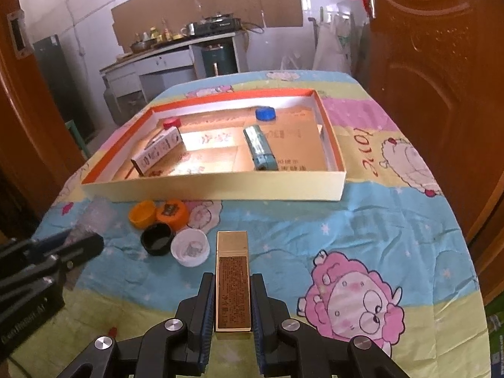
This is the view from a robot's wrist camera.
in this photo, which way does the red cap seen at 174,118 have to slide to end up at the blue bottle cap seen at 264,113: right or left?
right
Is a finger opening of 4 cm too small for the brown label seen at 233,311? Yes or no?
no
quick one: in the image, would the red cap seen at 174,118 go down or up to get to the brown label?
down
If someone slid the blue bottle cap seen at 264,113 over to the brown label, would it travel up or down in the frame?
down
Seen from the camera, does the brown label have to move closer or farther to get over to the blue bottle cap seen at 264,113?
farther
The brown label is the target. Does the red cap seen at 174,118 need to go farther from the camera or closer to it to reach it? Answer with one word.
closer
